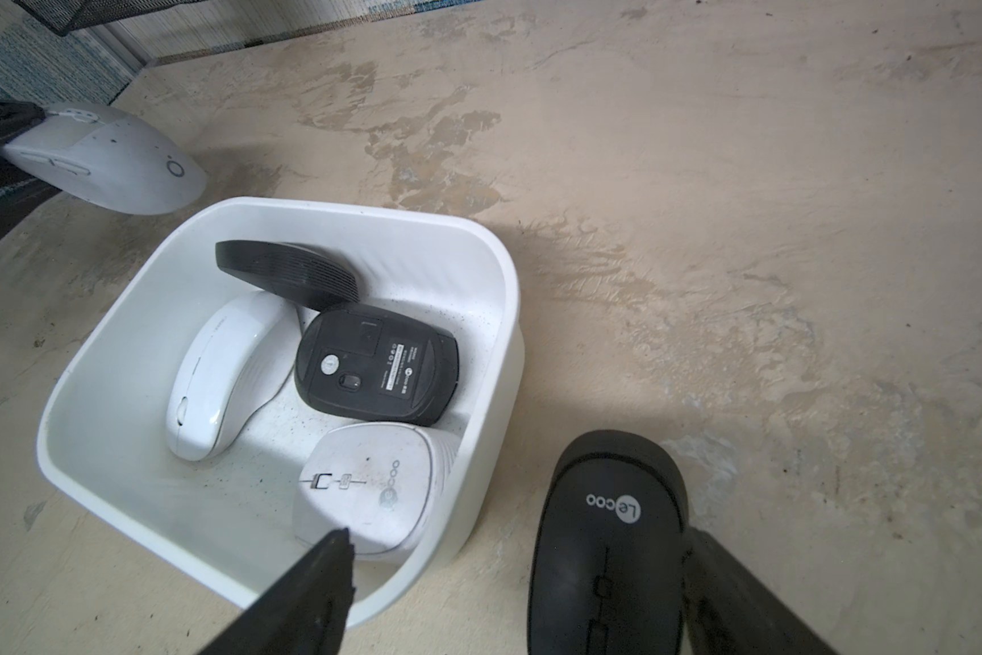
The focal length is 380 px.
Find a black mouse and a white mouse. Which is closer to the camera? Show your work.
Black mouse: pixel (604, 612), depth ~ 14.1 cm
White mouse: pixel (240, 356), depth ~ 23.5 cm
Depths: 14.1 < 23.5
Closer: black mouse
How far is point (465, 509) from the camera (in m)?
0.151
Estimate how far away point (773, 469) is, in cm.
17.0
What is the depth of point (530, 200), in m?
0.274
